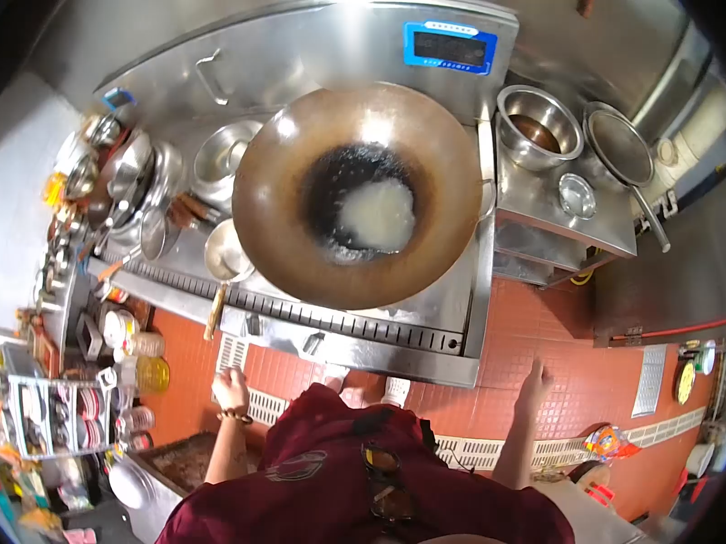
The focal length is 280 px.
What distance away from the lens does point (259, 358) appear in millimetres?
1506

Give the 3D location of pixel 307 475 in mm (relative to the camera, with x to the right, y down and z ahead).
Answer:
(-54, 216, 234)

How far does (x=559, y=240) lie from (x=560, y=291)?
55.6 centimetres

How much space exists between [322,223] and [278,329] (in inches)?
12.33

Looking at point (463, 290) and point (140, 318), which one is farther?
point (140, 318)

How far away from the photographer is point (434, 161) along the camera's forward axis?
0.65 metres

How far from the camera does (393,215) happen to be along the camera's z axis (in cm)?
71.4

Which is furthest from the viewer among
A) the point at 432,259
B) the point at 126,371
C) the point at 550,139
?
the point at 126,371

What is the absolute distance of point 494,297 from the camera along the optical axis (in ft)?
4.69

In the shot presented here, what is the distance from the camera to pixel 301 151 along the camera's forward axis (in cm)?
70.2

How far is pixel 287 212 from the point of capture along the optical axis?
0.73 m

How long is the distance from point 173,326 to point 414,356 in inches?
69.19

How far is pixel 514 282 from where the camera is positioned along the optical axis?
1.40 metres

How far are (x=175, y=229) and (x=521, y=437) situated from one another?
1164 millimetres

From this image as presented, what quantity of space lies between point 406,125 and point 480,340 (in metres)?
0.60

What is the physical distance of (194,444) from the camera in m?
1.06

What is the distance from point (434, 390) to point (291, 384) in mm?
788

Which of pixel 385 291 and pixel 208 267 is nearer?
pixel 385 291

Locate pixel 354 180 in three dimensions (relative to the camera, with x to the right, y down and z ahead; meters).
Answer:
(-0.022, -0.261, 0.771)

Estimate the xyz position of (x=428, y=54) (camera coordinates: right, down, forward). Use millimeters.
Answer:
(195, -604, 586)

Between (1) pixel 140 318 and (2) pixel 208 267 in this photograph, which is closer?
(2) pixel 208 267

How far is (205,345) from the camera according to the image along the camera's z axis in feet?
5.21

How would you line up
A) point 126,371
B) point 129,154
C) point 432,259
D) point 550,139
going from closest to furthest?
point 432,259, point 550,139, point 129,154, point 126,371
